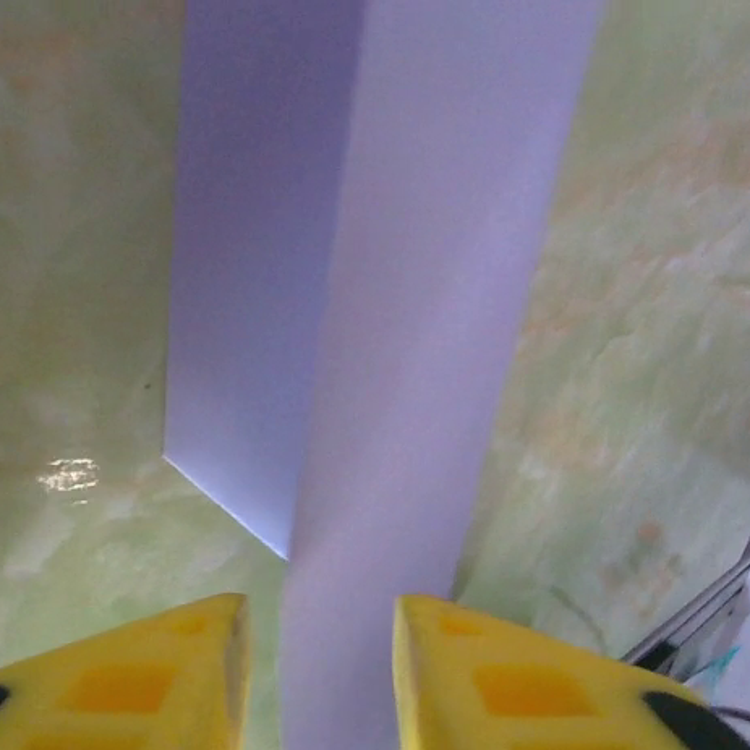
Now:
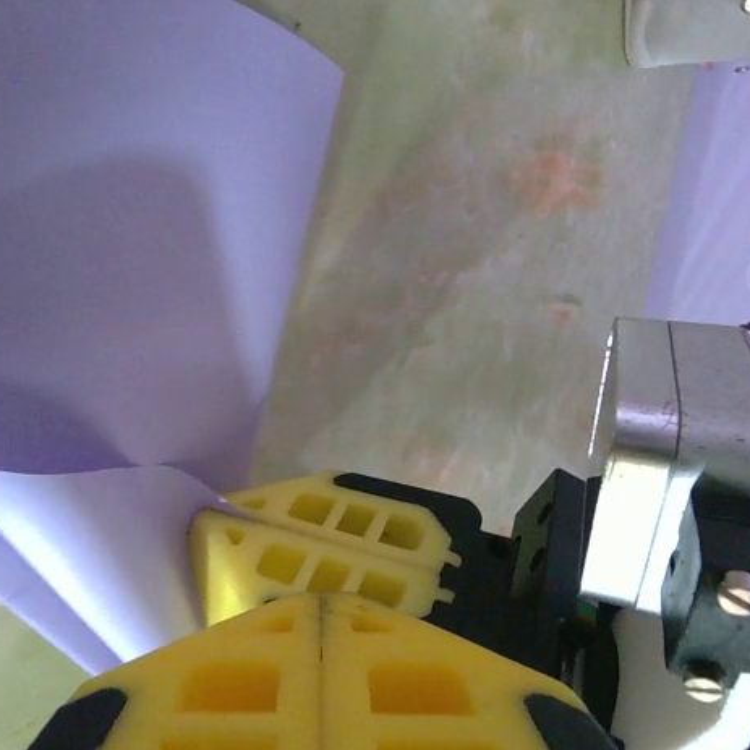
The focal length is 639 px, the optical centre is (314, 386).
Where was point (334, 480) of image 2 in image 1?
moved
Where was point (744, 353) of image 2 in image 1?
moved
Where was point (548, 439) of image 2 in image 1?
[724, 441]
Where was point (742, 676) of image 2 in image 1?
out of view
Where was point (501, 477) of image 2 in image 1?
[670, 476]
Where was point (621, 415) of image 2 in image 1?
moved
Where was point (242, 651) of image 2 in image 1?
on the gripper
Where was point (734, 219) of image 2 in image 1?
out of view
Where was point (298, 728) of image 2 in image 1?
on the gripper
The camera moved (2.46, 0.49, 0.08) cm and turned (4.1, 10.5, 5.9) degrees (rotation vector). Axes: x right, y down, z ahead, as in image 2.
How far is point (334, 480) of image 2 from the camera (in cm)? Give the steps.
Match in image 1: it moved, so can't triangulate
Estimated depth: about 16.7 cm
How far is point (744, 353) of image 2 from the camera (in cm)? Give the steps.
Match in image 1: it moved, so can't triangulate
Estimated depth: about 10.7 cm
